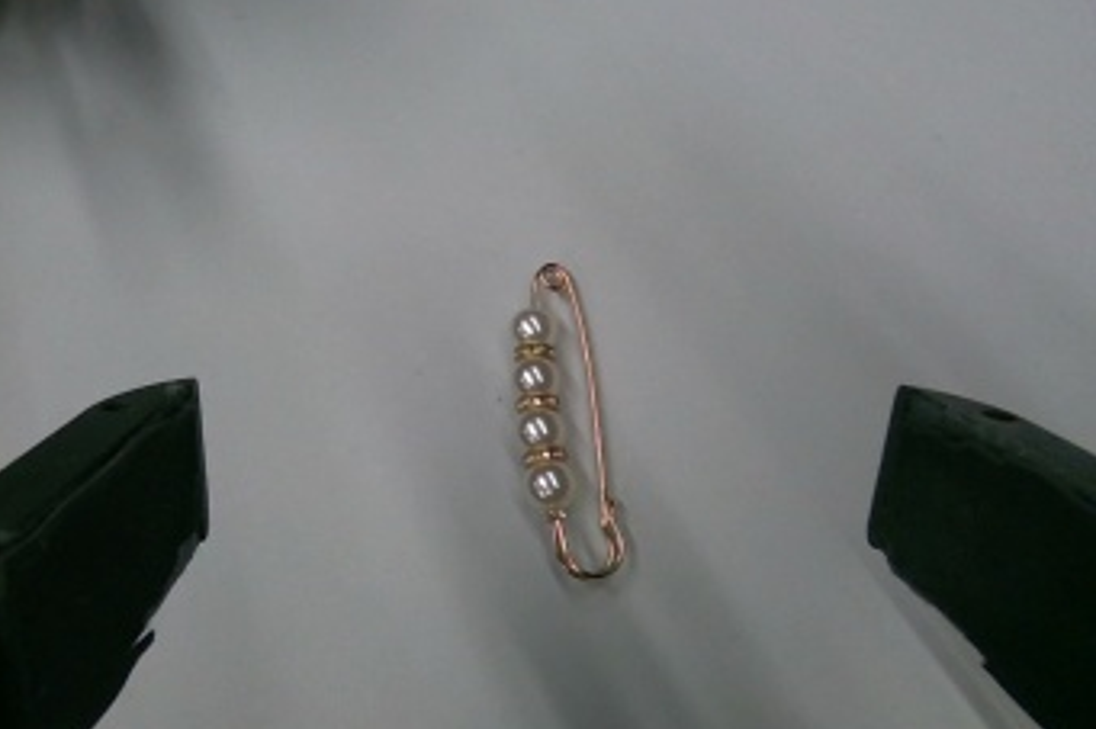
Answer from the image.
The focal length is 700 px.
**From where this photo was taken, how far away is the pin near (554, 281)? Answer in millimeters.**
179 mm

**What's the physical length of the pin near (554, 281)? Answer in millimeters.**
75 mm

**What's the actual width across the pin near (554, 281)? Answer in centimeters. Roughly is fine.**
2 cm

